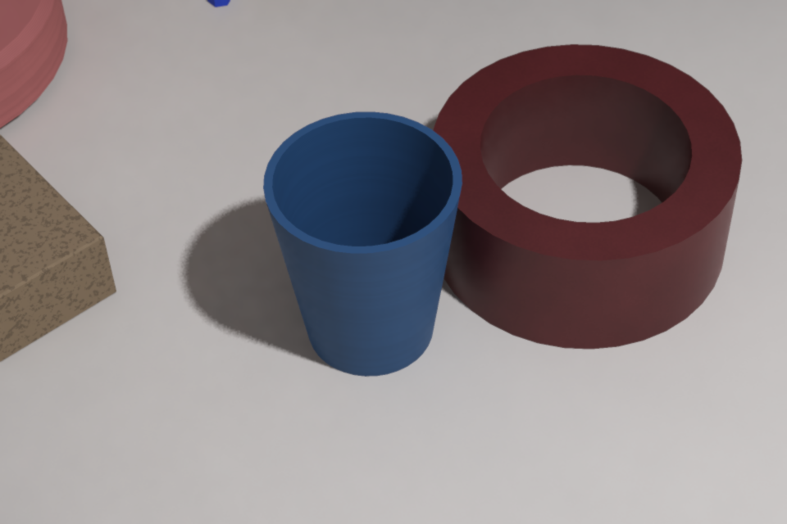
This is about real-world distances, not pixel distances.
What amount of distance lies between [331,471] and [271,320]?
0.071 metres

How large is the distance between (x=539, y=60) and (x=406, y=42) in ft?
0.320

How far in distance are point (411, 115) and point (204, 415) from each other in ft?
0.553

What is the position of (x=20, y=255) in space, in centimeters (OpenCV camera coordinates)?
(-13.3, -0.2, 57.0)

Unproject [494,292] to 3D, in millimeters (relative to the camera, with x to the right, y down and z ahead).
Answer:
(36, 11, 570)

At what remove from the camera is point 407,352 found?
0.564 meters

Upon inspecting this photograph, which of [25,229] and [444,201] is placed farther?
[25,229]

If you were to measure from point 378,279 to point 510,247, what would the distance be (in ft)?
0.178

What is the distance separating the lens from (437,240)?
1.705 ft

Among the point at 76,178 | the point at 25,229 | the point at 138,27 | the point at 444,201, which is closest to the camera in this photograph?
the point at 444,201

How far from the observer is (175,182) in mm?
637

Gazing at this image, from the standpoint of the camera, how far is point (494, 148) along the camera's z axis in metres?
0.607

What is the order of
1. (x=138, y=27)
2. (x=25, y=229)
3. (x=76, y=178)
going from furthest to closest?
(x=138, y=27) > (x=76, y=178) > (x=25, y=229)

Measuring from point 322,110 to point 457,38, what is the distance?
7.2 cm

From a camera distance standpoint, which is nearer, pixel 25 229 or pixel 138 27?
pixel 25 229

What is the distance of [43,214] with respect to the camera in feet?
1.913

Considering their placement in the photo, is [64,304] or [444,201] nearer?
[444,201]

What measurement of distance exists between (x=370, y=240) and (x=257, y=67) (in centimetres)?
13.3

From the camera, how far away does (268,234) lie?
2.024 feet

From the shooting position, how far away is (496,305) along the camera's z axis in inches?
22.63

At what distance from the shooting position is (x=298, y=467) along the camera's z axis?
0.545 meters

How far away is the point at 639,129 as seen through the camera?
611 mm

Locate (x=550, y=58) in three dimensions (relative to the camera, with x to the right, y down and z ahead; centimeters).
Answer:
(6.0, -7.7, 60.9)
